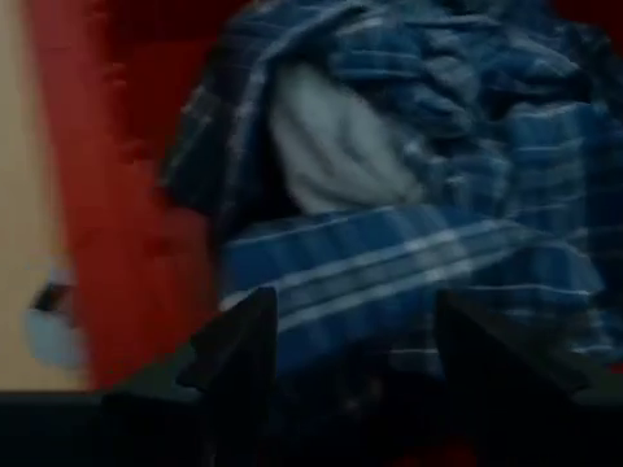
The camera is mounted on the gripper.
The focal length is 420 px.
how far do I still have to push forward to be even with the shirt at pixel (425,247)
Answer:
8.8 centimetres.
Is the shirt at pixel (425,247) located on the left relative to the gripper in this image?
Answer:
No
